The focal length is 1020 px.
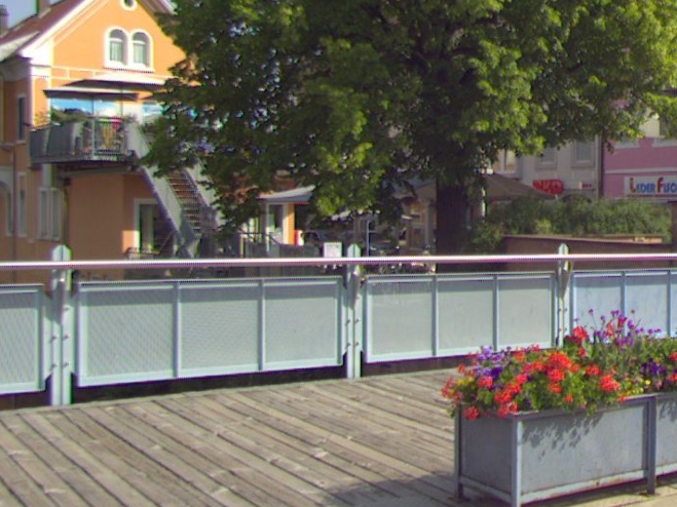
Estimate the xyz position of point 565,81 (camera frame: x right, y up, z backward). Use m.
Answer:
(4.46, 3.29, -19.75)

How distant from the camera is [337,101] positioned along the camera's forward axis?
718 inches

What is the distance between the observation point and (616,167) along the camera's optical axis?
3958 centimetres

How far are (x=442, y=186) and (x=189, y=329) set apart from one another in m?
11.7

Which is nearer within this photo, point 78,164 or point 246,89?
point 246,89

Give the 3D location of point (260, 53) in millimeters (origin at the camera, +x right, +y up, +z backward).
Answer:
(-1604, 4220, -23222)

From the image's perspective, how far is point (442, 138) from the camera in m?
19.7

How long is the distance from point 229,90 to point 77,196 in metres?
19.4

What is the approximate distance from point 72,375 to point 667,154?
107 feet

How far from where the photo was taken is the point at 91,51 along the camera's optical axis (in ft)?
151

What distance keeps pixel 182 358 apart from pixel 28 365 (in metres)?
1.05

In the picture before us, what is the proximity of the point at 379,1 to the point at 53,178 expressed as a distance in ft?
70.6

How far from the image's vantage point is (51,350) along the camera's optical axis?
25.9 feet

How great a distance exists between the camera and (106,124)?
114 ft

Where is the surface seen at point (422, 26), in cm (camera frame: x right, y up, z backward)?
(170, 438, -2042)

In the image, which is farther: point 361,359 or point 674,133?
point 674,133

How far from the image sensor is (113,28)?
4643cm

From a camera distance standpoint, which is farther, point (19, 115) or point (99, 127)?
point (19, 115)

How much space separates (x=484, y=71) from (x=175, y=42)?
5.95 m

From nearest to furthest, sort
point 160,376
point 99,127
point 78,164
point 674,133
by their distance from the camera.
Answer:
1. point 160,376
2. point 674,133
3. point 99,127
4. point 78,164

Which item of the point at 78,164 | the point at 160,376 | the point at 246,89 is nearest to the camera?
the point at 160,376

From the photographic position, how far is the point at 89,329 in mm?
7999

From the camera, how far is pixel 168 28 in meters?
20.2
